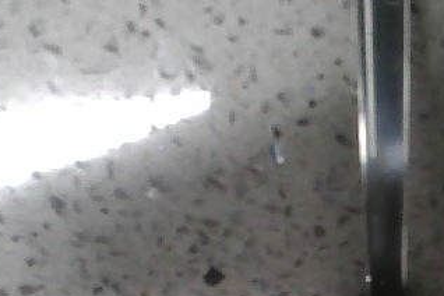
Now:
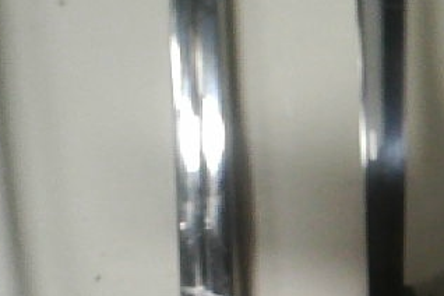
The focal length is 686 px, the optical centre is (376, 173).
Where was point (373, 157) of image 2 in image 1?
moved
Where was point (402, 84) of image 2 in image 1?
moved
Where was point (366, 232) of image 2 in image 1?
moved
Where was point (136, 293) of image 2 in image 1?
out of view
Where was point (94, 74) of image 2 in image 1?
out of view
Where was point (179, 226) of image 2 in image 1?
out of view
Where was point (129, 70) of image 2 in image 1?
out of view
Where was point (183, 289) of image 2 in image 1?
out of view
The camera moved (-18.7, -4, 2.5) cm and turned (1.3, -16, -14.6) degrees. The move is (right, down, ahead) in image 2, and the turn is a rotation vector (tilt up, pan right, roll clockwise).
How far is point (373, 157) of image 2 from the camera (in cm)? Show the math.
Match in image 1: it moved, so can't triangulate
Estimated depth ≈ 12.0 cm
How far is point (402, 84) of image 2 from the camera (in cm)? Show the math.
Match in image 1: it moved, so can't triangulate
Estimated depth ≈ 11.5 cm
